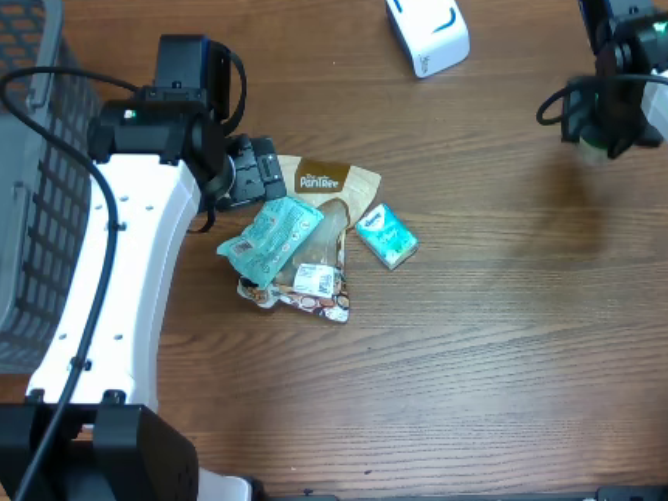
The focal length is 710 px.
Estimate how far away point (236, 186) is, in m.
0.694
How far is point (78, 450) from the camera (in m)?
0.456
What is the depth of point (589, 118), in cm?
74.2
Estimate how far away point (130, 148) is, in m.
0.497
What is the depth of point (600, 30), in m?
0.649
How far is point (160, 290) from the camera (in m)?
0.476
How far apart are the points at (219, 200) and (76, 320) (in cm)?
25.7
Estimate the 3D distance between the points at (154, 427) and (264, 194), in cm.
31.9
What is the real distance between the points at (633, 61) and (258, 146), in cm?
38.0
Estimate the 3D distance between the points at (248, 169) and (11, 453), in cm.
35.7
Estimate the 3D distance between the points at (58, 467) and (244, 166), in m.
0.334
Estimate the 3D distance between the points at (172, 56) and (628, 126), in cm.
43.0
